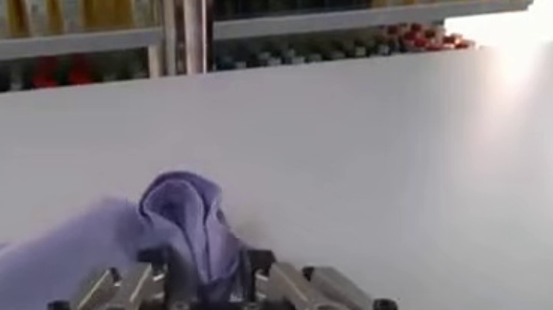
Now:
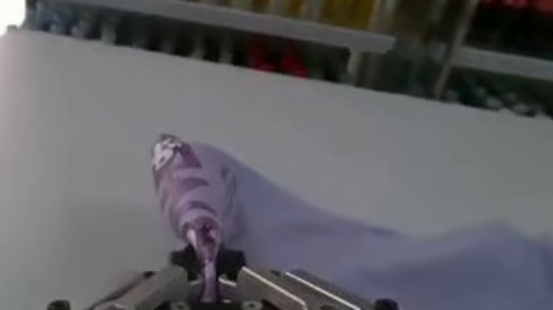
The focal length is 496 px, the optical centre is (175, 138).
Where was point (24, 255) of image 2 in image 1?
out of view
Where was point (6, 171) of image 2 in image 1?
out of view
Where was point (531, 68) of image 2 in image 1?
[288, 24]
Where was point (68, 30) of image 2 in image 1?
out of view
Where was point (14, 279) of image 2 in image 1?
out of view
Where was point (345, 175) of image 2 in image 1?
out of view
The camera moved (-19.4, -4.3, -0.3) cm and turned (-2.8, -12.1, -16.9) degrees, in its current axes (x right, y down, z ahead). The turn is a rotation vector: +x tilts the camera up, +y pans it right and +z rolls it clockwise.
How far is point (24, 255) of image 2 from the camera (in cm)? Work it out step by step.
Same point in image 1: out of view, so can't triangulate
Depth ≈ 27.7 cm
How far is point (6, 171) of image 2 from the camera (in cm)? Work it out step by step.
Same point in image 1: out of view, so can't triangulate
Depth ≈ 33.8 cm
